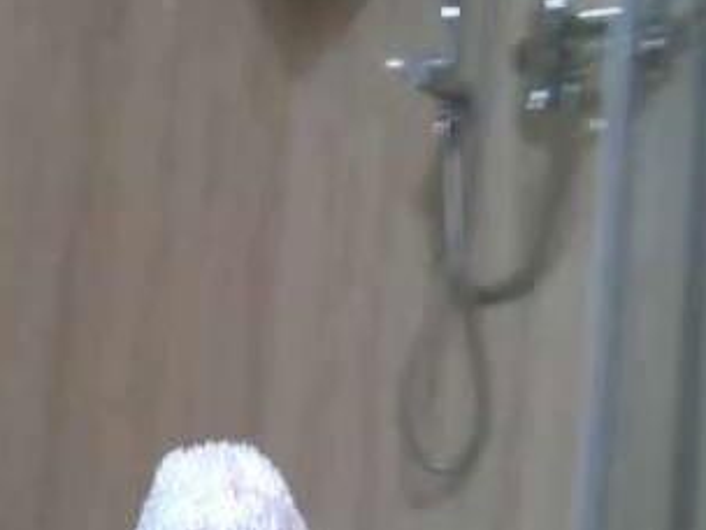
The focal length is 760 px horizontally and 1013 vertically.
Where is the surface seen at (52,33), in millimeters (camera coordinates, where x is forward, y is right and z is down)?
(1068, -440, -257)

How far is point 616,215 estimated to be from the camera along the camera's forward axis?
1.042 meters

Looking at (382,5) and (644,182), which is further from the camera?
(382,5)

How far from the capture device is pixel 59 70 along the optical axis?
1.074m

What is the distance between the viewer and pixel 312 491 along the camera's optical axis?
1258 mm

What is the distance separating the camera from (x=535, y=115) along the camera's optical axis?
114.2cm

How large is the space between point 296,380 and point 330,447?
12.3cm

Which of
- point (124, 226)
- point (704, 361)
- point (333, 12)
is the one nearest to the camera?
point (704, 361)

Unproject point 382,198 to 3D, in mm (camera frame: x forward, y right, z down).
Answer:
(1280, 43, -80)

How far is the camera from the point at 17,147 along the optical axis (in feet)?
3.352

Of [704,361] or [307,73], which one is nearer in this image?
[704,361]

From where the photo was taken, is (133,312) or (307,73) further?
(307,73)

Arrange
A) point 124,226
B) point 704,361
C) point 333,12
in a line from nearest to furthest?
1. point 704,361
2. point 124,226
3. point 333,12

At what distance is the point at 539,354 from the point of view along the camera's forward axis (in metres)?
1.073

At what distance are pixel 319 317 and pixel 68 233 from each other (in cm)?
44.8

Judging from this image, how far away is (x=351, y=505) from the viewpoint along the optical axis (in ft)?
3.968

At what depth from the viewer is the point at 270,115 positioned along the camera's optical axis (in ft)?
4.629

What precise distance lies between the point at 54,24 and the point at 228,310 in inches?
18.47

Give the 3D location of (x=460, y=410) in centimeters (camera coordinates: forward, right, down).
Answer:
(112.5, 15.1, 15.8)

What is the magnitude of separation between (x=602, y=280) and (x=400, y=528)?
15.12 inches

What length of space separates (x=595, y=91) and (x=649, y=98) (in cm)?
6.6

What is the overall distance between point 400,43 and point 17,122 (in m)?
0.623

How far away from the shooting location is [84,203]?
3.621 ft
